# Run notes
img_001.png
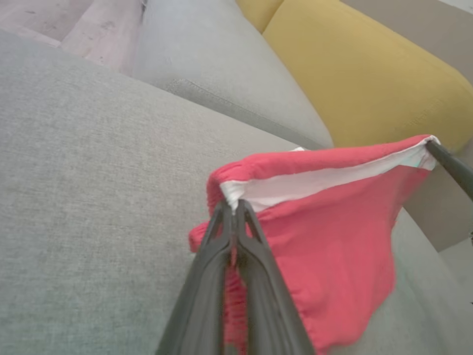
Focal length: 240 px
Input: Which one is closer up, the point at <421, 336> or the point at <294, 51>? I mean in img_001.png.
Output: the point at <421, 336>
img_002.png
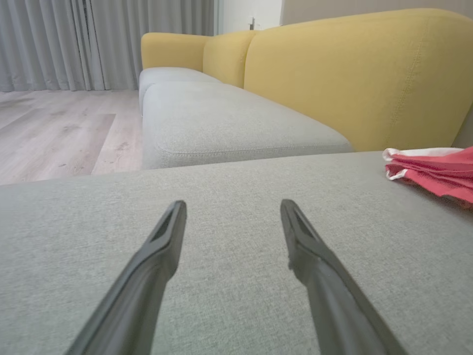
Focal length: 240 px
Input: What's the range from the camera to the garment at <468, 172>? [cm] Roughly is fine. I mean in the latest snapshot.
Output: 27 centimetres
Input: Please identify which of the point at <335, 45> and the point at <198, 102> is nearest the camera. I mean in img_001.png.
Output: the point at <198, 102>
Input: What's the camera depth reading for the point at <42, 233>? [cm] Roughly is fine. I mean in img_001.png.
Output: 13 centimetres
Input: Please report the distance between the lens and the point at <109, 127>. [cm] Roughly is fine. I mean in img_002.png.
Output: 171 centimetres
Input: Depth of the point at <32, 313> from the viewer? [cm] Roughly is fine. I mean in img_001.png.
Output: 10 centimetres
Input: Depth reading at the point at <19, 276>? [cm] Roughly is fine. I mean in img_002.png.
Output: 16 centimetres
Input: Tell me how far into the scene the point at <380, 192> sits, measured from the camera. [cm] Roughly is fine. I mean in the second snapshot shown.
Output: 30 centimetres
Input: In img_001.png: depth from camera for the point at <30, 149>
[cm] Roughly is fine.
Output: 15 centimetres
